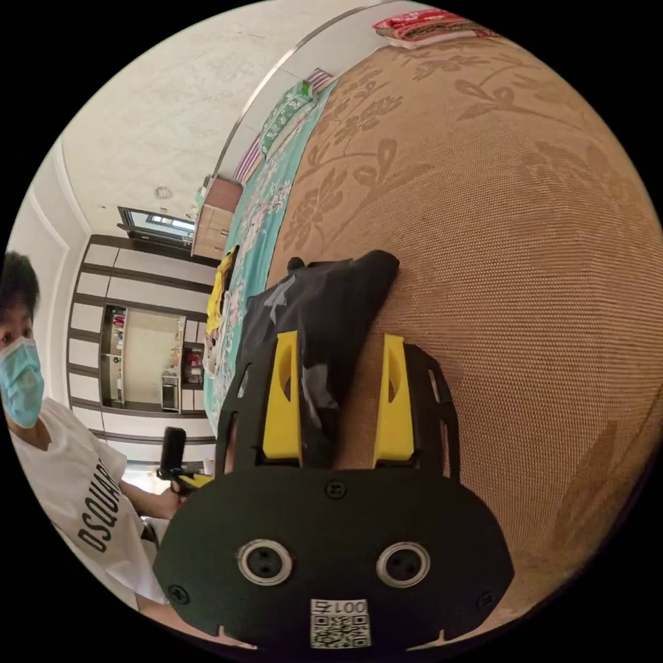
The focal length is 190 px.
> How far is point (195, 433) away from point (177, 367)? (Unit: inches)
Around 45.2 inches
> Which is the more distant of point (333, 188) and point (233, 280)?
Point (233, 280)
> depth check: point (202, 303) vs point (373, 310), which is farther
Point (202, 303)
> Checking: how far is point (177, 367) from my camera right now? (Unit: inches)
Around 101.6 inches
> What's nearer the camera in this picture, point (384, 248) or point (195, 433)?
Point (384, 248)
> Find the real distance, not the image one, between point (384, 248) and point (333, 188). (Unit: inches)
Around 7.5 inches
> Estimate how far point (373, 310) lies from point (202, 303) in the physical scene. (Unit: inches)
Around 134.2 inches
